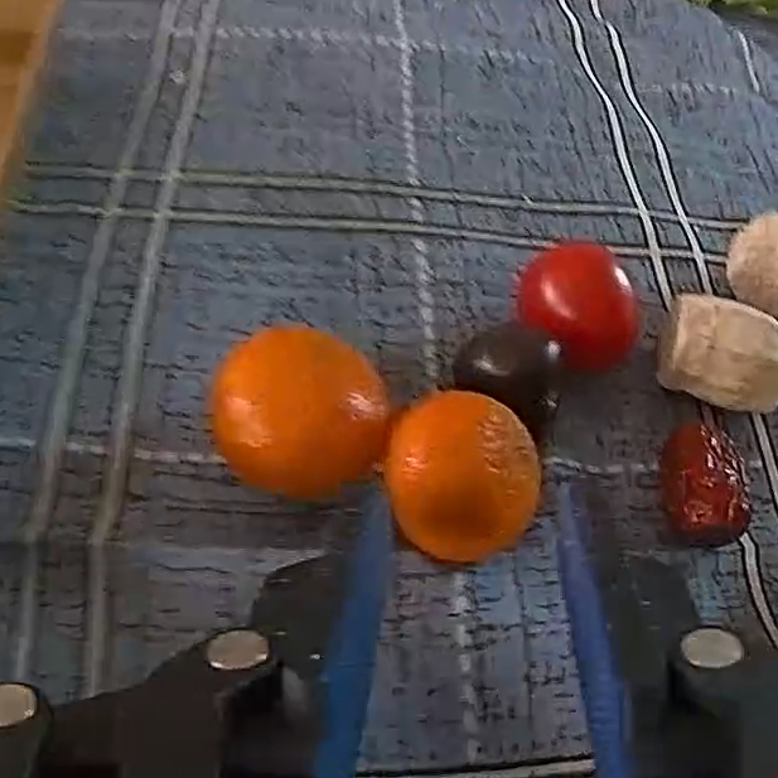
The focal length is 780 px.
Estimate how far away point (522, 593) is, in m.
0.145
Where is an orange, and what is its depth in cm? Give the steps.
Pixel: (299, 407)
Edges: (211, 390), (387, 434)
Span in pixels = √((387 − 211)² + (434 − 390)²) = 181 px
Physical span ≈ 3.3 cm
Depth = focal length × physical span / span in pixels = 780 × 3.3 / 181 = 14.2 cm
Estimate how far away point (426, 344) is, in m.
0.184
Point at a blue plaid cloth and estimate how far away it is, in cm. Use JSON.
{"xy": [327, 95], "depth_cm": 23.8}
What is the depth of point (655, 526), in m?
0.163
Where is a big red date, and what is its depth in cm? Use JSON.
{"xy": [705, 498], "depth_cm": 15.5}
